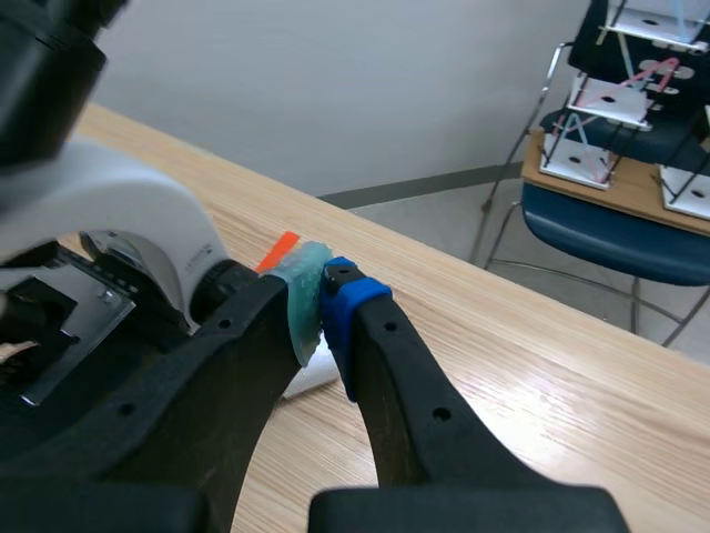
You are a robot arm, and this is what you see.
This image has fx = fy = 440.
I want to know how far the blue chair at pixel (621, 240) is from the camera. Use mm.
Close to 943 millimeters.
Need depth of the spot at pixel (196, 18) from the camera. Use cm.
Approximately 90.4 centimeters.
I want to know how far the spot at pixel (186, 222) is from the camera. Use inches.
That's 10.7 inches.
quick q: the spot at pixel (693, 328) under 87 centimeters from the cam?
No
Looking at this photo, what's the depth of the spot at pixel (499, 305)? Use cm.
It's 48.6 centimeters away.
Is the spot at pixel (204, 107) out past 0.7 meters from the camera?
Yes
